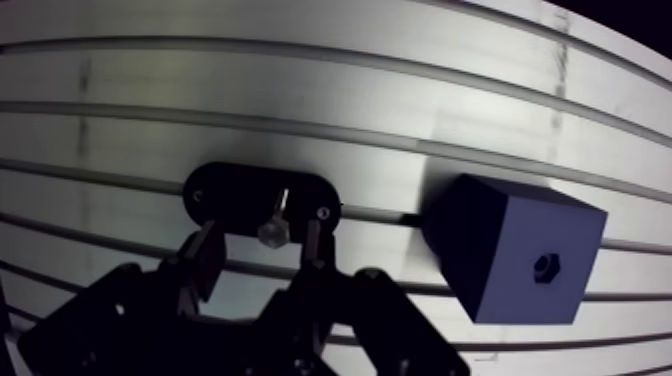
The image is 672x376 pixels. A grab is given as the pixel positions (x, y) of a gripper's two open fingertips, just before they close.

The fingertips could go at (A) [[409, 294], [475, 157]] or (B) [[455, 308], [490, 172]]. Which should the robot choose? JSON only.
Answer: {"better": "B", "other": "slips"}

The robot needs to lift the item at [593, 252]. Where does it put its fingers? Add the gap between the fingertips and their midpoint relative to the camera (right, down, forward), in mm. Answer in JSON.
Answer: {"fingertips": [[458, 308], [518, 175]], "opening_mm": 90, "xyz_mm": [94, 28, 216]}

